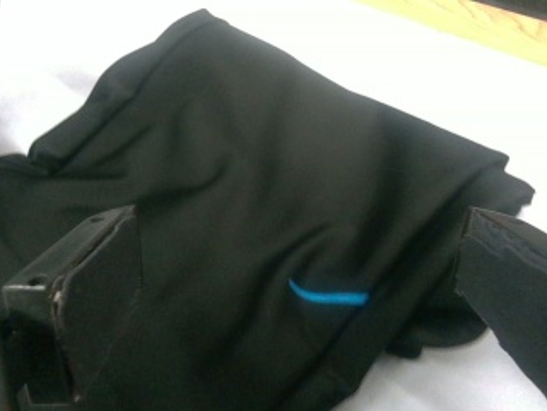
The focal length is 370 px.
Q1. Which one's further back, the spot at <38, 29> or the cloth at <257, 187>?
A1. spot at <38, 29>

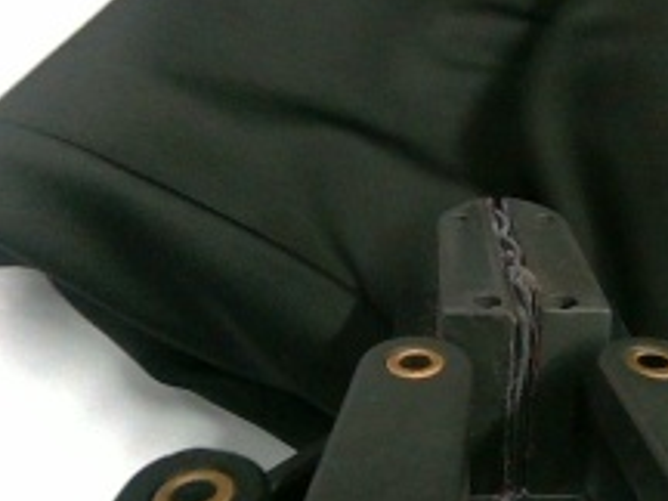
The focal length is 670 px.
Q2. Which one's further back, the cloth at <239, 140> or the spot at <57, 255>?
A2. cloth at <239, 140>

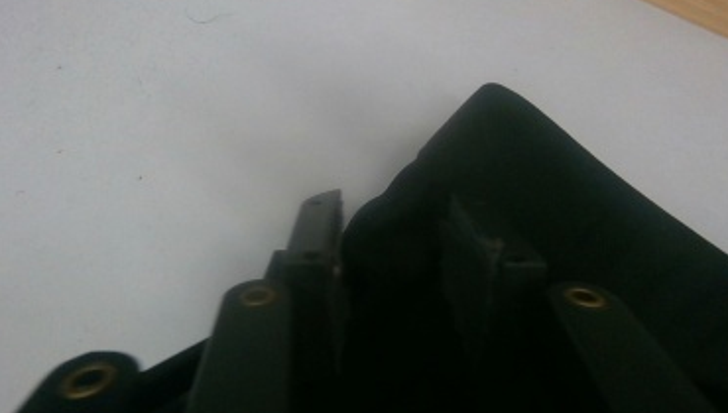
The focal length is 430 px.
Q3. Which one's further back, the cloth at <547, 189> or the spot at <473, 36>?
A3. spot at <473, 36>

